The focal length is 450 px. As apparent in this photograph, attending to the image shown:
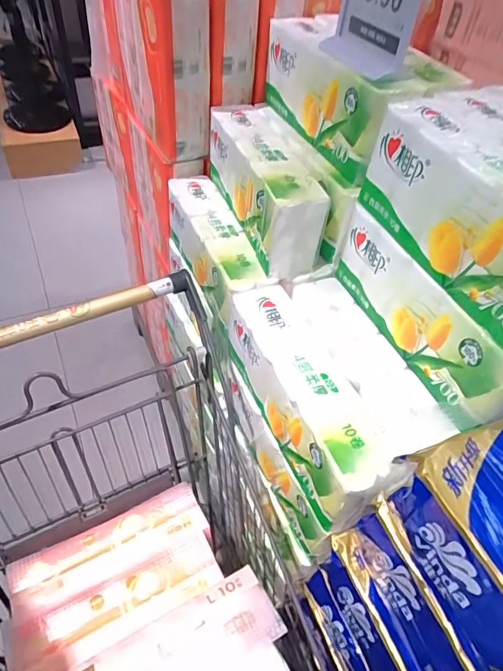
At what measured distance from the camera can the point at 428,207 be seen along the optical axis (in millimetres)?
539

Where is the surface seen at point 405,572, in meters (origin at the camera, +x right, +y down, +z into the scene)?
(0.159, 0.246, 0.465)

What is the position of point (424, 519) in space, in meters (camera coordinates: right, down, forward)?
(0.160, 0.170, 0.415)

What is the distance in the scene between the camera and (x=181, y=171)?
3.049 ft

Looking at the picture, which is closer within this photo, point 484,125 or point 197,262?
point 484,125

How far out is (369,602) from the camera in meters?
0.51

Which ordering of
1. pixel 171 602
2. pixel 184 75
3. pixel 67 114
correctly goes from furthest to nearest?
pixel 67 114, pixel 184 75, pixel 171 602

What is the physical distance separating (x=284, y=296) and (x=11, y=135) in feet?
7.28

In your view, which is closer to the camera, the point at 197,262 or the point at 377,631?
the point at 377,631

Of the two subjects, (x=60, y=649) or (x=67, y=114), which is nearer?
(x=60, y=649)

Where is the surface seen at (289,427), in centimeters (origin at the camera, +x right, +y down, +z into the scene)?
(5.4, 12.9, 63.1)

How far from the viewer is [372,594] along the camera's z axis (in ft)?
1.69

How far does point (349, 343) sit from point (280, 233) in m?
0.20

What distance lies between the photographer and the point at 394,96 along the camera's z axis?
1.925 feet

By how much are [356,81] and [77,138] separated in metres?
2.26

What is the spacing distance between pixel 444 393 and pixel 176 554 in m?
0.45

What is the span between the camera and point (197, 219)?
843 millimetres

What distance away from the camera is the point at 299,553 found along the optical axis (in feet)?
2.36

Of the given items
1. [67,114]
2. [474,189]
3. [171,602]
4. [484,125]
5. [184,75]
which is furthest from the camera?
[67,114]

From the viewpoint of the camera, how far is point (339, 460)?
0.54m

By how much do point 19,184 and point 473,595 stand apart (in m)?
2.46

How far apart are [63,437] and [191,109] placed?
63.5 centimetres

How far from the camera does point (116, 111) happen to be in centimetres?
107.1
